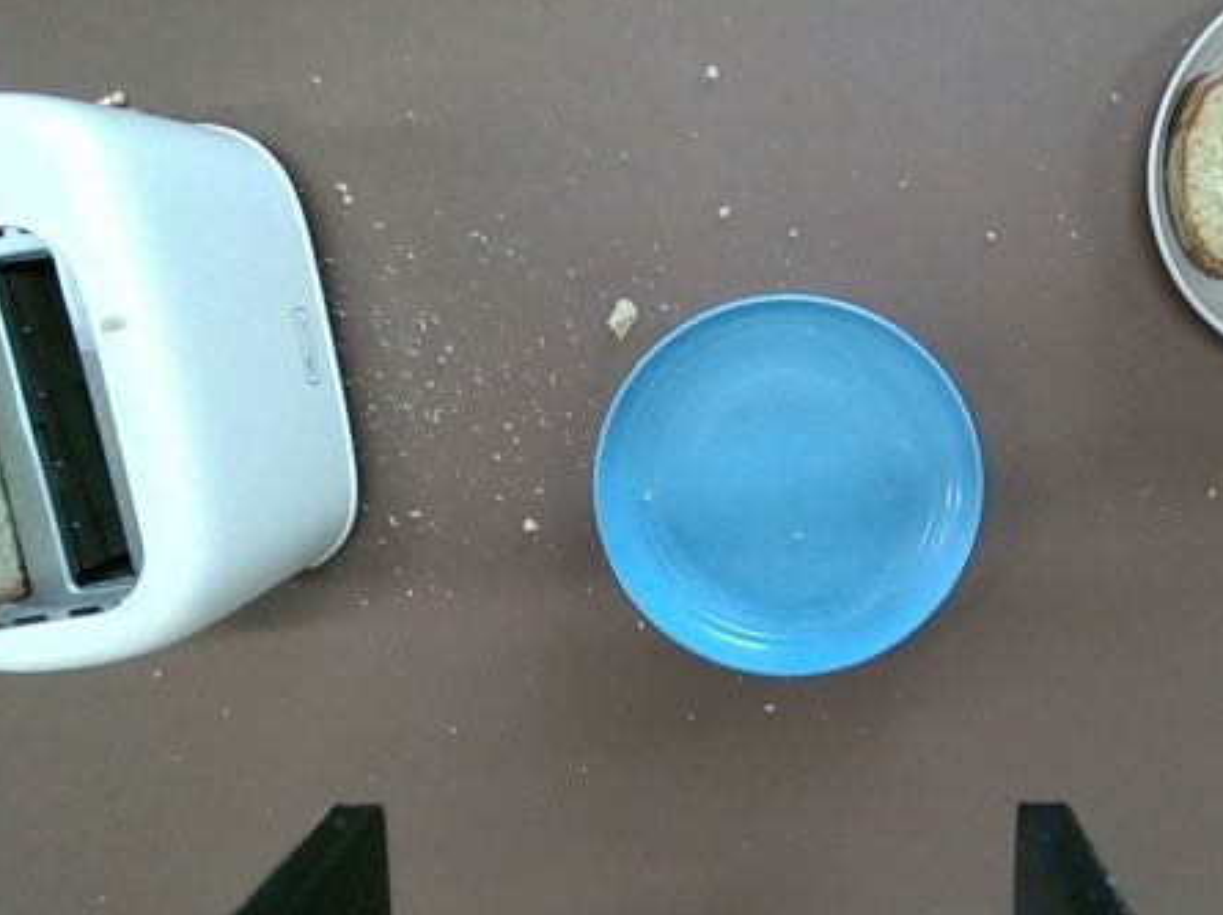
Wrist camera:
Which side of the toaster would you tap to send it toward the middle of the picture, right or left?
Left
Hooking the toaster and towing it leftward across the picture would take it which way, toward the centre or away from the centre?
Away from the centre
